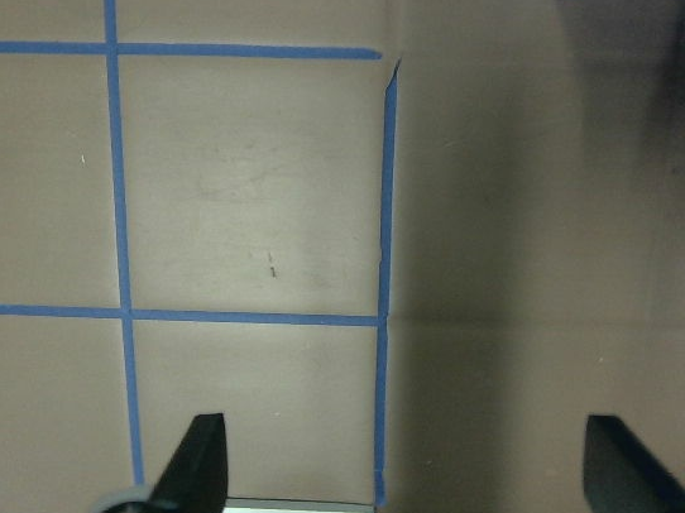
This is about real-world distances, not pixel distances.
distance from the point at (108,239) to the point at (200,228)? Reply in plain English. approx 8.6 cm
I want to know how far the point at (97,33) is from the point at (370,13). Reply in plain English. 23.3 cm
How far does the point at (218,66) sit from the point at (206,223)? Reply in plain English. The distance is about 13.6 cm.
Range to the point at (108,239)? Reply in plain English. Around 53.3 cm.
